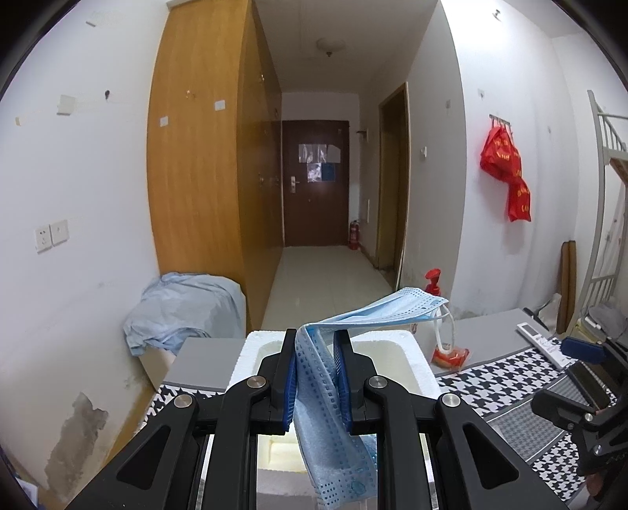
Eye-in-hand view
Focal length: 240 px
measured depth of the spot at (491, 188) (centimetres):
111.4
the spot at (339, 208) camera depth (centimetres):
372.6
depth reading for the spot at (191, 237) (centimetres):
126.3
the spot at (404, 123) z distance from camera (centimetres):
181.3
